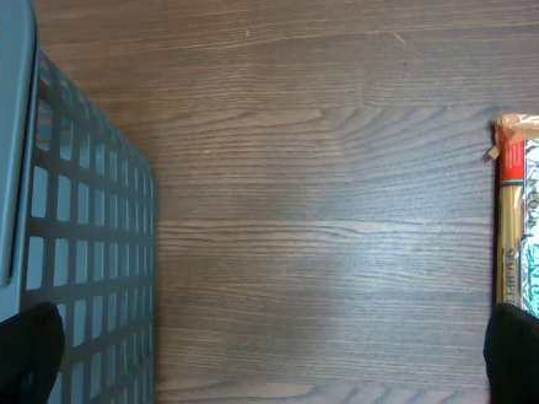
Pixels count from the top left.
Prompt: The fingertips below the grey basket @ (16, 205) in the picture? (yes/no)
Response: Yes.

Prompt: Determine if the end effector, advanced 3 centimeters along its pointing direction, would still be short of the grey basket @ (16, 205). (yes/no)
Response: Yes.

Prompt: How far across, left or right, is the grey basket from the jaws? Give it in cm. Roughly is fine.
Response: 10 left

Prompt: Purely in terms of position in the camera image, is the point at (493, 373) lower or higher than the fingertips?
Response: Lower.

